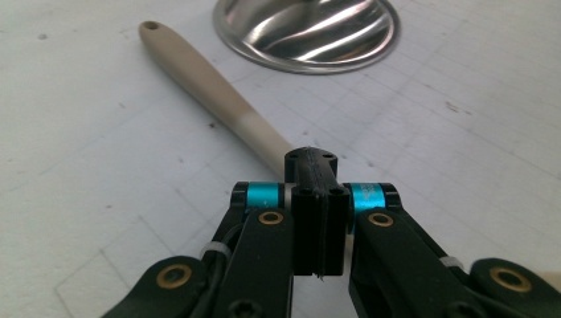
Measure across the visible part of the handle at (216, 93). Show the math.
Physical size: about 2.0 cm
Opposite edges: (204, 106), (228, 83)
Size in pixels = sqrt((228 - 204)^2 + (106 - 83)^2) = 33 px
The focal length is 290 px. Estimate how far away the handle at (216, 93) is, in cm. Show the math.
Depth = focal length * physical size / size in pixels = 290 * 2.0 / 33 = 17.6 cm
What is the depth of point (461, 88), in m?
0.19
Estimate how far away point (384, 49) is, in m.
0.20
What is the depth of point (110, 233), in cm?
12.6
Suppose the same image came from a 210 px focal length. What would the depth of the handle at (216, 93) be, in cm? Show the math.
Depth = focal length * physical size / size in pixels = 210 * 2.0 / 33 = 12.7 cm
